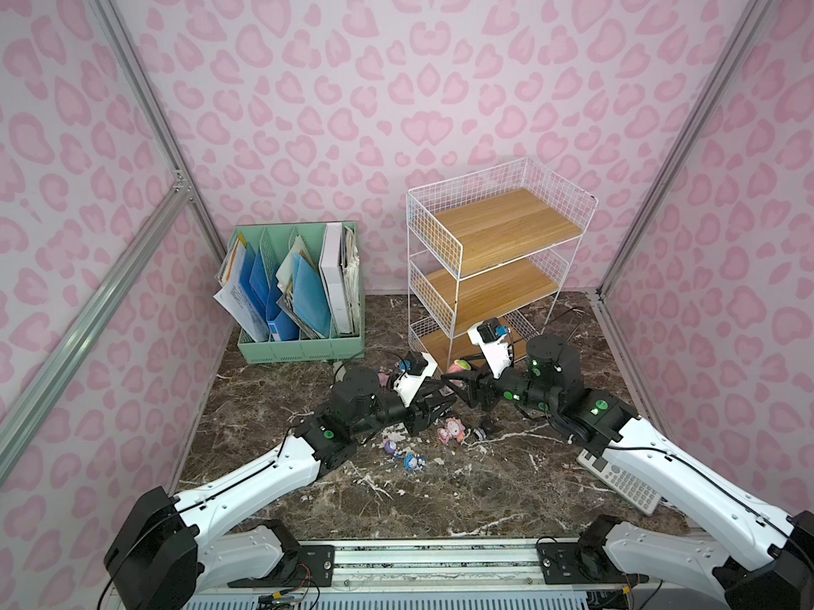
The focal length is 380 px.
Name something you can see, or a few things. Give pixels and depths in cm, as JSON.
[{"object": "blue Doraemon figurine", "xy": [412, 462], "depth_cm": 85.9}, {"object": "aluminium frame profile", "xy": [85, 334], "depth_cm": 63.6}, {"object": "papers and folders", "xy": [305, 299], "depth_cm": 95.7}, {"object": "white calculator", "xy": [616, 489], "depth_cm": 82.0}, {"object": "aluminium base rail", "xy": [310, 565], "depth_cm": 74.7}, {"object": "mint green file organizer", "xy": [311, 348], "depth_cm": 103.1}]
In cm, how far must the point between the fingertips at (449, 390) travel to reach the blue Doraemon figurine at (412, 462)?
24.7
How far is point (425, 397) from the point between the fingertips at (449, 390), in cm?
8.2
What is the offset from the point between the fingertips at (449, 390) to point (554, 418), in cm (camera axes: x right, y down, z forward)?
13.1, 1.2, -16.5
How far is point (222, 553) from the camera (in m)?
0.522
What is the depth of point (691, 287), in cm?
91.7
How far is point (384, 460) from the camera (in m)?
0.890
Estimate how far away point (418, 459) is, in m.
0.871
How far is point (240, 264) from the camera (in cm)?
98.8
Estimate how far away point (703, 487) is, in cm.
43.9
